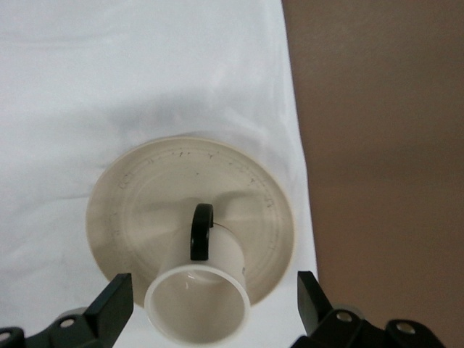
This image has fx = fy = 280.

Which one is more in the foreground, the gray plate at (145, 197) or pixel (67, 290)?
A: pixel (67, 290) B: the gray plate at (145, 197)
B
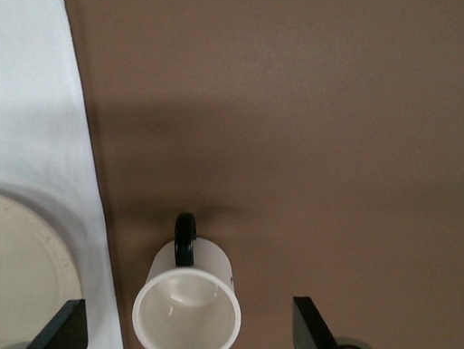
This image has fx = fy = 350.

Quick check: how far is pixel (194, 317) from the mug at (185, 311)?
1.3 centimetres
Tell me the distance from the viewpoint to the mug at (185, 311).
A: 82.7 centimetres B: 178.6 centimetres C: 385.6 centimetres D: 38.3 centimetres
D
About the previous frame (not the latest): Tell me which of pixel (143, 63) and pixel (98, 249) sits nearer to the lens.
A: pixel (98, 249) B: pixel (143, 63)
B
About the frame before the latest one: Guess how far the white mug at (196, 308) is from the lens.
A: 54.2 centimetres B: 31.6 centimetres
B
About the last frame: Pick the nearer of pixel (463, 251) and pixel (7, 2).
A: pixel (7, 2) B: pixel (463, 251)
A
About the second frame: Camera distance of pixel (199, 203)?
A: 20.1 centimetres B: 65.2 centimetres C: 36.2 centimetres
C
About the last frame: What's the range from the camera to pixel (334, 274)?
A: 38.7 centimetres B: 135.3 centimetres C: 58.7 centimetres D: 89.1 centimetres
A
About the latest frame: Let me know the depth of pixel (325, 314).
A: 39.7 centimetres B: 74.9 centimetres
A
